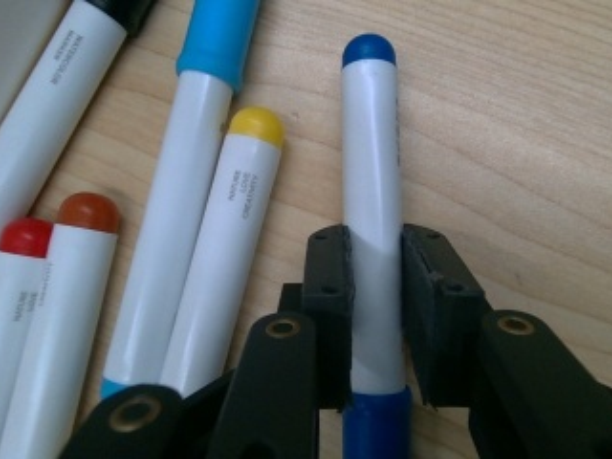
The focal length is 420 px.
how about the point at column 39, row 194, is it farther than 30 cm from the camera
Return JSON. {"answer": false}
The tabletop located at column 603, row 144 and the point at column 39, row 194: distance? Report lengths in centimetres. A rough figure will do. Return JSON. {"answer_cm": 16}
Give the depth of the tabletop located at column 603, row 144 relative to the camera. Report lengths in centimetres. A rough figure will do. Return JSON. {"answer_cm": 11}
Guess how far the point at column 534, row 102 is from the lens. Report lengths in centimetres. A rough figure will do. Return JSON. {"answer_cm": 11}
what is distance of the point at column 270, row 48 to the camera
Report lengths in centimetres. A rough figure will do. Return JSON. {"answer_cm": 12}
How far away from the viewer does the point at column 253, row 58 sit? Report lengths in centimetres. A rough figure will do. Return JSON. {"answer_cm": 12}
